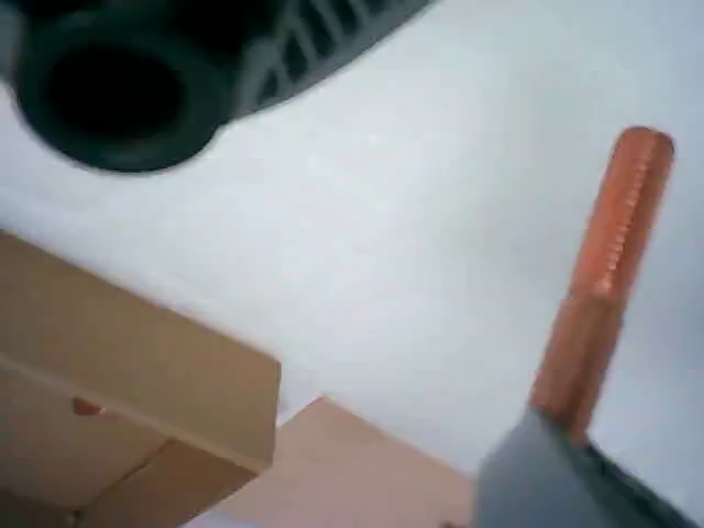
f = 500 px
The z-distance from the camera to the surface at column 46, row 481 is 23 centimetres.
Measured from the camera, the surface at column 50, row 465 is 23 centimetres away.
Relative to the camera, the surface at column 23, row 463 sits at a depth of 22 centimetres.
